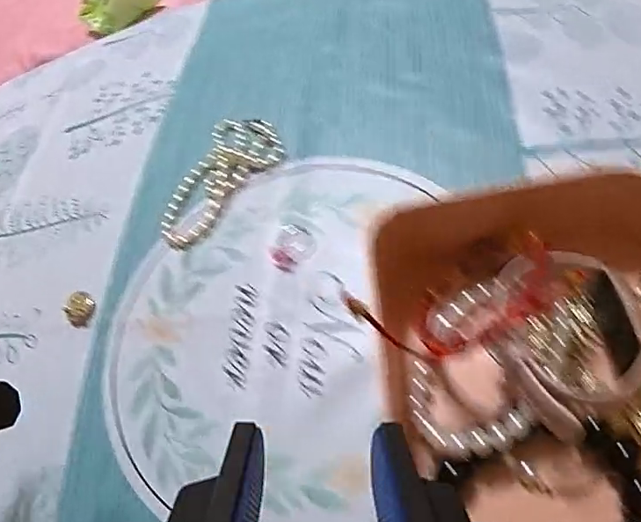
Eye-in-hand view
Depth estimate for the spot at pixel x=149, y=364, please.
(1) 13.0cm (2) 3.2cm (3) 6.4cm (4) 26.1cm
4
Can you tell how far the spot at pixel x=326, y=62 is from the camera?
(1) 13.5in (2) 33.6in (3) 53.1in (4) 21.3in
1
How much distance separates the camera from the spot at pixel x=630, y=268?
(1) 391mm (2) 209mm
2
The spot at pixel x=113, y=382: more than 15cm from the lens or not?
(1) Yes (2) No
1
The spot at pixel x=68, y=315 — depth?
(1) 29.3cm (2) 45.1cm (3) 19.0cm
1
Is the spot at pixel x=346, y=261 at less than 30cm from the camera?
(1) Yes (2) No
1
